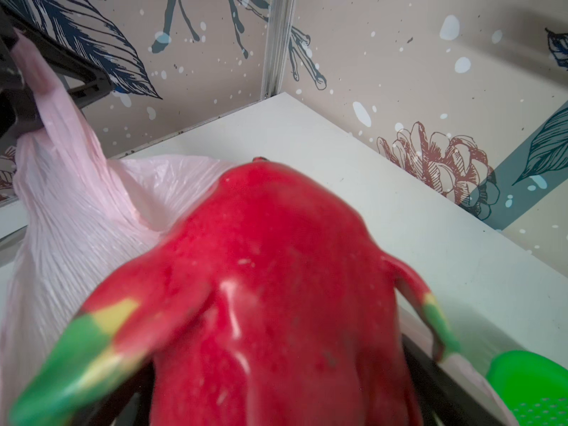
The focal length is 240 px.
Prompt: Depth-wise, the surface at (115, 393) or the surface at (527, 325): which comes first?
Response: I'd say the surface at (115, 393).

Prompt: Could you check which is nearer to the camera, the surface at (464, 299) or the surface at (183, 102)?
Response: The surface at (464, 299) sits closer.

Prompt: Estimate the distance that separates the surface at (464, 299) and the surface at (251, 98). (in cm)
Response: The distance is about 65.2 cm.

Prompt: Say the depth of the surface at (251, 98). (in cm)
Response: Its depth is about 68.8 cm.

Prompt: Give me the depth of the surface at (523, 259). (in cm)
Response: It's about 45.8 cm away.

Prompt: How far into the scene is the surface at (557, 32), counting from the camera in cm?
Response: The camera is 34.5 cm from the surface at (557, 32).

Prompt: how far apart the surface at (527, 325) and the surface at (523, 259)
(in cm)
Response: I'd say 13.6 cm.

